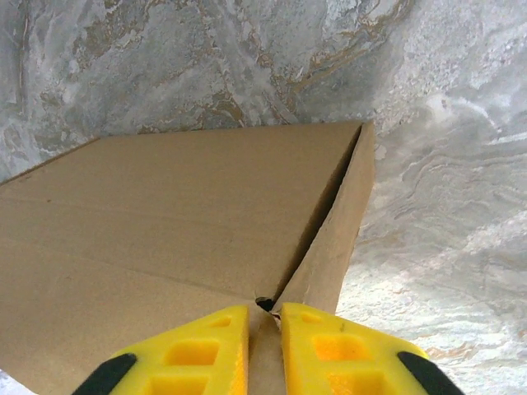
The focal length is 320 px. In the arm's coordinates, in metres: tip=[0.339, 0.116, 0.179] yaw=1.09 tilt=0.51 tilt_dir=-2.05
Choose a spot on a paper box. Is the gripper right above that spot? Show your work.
Paper box: pixel (189, 222)
Where the gripper would land: (269, 317)
Error right in the picture ≈ -0.059 m
Error up in the picture ≈ -0.001 m
Picture right, in the arm's axes = (cos(yaw), sin(yaw)) = (cos(1.09), sin(1.09)) = (0.462, 0.887)
Picture up, in the arm's axes = (-sin(yaw), cos(yaw)) = (-0.887, 0.462)
Move = error right × picture right + error up × picture up = -0.059 × (0.462, 0.887) + (-0.001) × (-0.887, 0.462) = (-0.026, -0.053) m
New position = tip + move = (0.339, 0.116) + (-0.026, -0.053) = (0.313, 0.063) m
Distance to move = √((-0.026)² + (-0.053)²) = 0.059 m
Lined up (within 0.02 m)? 0.059 ≥ 0.02, so no
